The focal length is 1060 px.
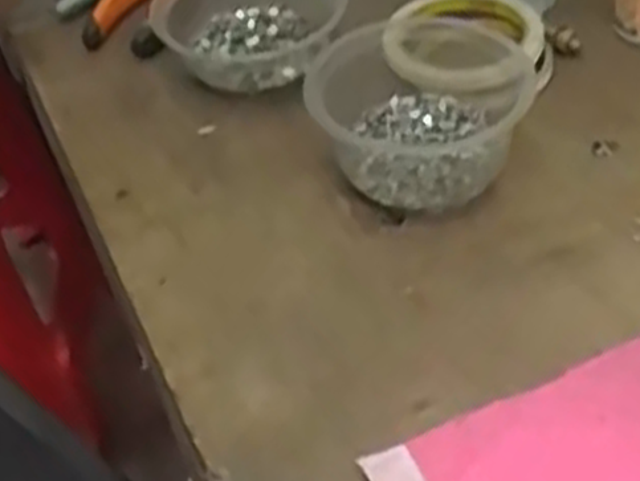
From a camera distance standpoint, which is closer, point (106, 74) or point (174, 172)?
point (174, 172)

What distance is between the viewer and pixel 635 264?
516mm

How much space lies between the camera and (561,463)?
1.387ft

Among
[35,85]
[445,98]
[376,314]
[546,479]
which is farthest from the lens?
[35,85]

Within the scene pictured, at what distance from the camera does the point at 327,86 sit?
0.555 meters

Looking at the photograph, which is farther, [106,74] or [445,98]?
[106,74]

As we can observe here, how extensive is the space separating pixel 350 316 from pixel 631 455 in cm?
14.6

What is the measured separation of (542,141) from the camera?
57.5 centimetres

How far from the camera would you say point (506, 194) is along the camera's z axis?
54.7cm

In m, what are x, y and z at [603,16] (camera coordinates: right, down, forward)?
(0.178, -0.141, 0.650)

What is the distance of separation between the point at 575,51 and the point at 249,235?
0.237 meters

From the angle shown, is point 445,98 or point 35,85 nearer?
point 445,98

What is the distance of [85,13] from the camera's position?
70.6 cm

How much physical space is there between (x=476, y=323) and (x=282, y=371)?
0.094 m

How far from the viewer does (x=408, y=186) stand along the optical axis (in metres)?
0.545

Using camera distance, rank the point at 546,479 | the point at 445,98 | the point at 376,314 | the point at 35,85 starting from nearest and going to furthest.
the point at 546,479, the point at 376,314, the point at 445,98, the point at 35,85

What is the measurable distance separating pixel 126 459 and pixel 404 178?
85.5 centimetres

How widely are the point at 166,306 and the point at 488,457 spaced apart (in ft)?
0.581

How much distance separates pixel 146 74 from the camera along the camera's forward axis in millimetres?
663

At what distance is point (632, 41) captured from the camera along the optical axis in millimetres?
639

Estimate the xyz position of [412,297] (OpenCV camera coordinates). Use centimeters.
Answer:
(4.5, 2.8, 51.0)

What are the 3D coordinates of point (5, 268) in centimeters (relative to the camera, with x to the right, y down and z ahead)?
(-32.1, 2.8, 111.3)

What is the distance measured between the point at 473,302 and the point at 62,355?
812mm
